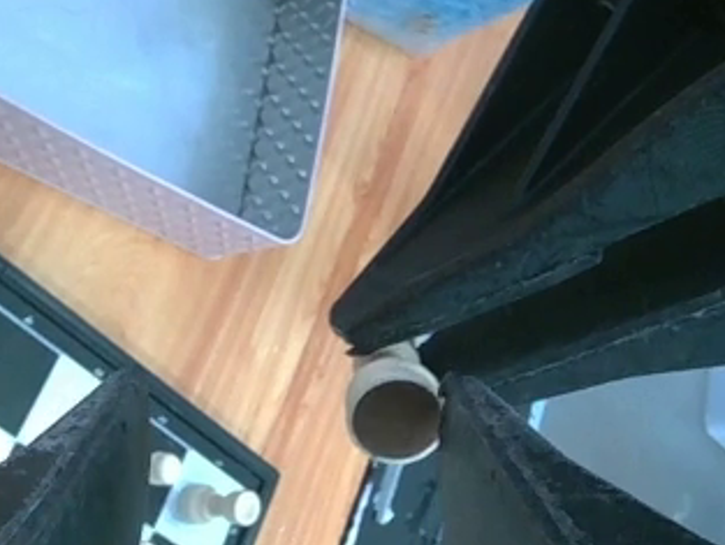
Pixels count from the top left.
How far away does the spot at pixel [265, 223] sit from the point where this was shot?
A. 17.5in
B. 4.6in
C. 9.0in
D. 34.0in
A
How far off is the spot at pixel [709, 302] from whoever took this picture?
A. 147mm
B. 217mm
A
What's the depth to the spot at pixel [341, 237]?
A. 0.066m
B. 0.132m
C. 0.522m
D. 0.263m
C
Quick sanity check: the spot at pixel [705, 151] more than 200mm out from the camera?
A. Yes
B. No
B
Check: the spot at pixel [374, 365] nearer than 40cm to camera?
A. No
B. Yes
B
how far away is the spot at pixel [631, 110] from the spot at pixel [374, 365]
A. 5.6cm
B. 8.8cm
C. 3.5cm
A
